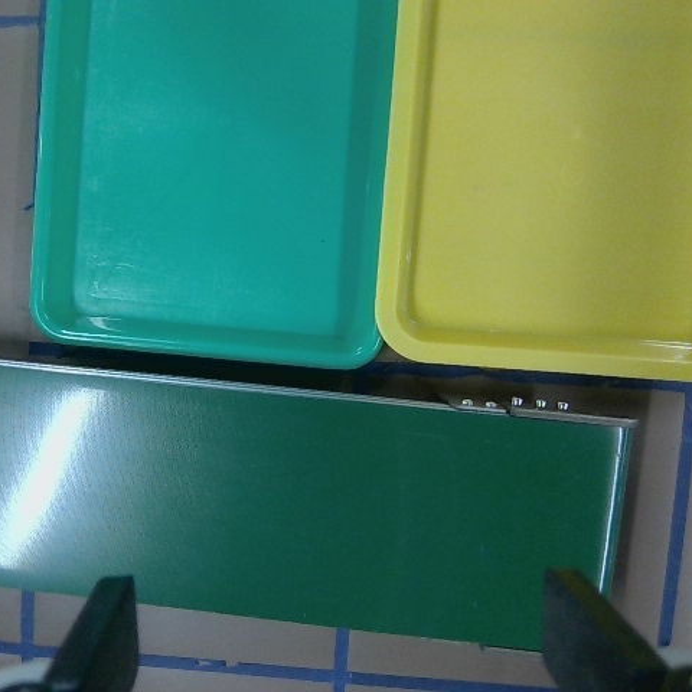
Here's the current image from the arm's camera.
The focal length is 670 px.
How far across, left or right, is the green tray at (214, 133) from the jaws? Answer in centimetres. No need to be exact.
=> 6 cm left
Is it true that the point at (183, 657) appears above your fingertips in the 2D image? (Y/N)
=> N
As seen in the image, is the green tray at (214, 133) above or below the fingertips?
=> above
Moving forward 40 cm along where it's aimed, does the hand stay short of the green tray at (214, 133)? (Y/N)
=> N
